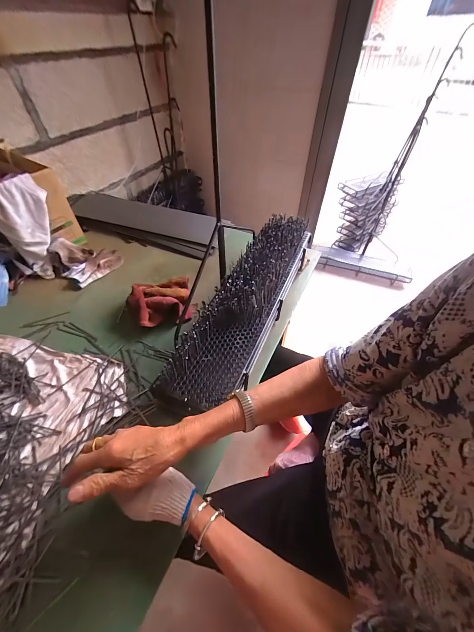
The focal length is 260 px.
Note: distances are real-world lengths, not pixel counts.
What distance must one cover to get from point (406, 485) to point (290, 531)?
332 mm

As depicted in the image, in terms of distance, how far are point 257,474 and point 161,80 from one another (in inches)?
75.04

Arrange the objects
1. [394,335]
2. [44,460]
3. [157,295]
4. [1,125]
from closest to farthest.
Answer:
[394,335] → [44,460] → [157,295] → [1,125]

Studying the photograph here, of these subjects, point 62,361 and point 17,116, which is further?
point 17,116

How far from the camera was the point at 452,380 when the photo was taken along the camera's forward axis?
212 millimetres

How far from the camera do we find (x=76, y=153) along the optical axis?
1.10 m

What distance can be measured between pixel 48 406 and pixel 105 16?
1.43m

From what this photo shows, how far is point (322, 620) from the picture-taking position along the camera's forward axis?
26.1 cm

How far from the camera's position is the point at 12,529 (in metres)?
0.39

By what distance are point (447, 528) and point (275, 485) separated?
39.5 centimetres

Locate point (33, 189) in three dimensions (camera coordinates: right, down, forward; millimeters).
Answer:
(-572, -356, 720)

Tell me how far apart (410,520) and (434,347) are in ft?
0.52

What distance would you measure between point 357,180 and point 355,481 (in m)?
1.98

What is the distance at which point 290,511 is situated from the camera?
50.2cm

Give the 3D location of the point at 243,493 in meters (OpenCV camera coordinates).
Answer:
(0.014, 0.361, 0.522)

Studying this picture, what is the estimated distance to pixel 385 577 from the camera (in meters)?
0.32

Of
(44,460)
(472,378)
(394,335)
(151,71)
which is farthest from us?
(151,71)

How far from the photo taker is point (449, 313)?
221mm

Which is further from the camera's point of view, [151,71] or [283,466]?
[151,71]

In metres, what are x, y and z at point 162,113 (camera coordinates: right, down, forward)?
(-0.378, -1.027, 1.297)

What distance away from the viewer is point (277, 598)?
27.9 centimetres

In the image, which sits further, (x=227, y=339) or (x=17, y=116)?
(x=17, y=116)

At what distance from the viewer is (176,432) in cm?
33.3
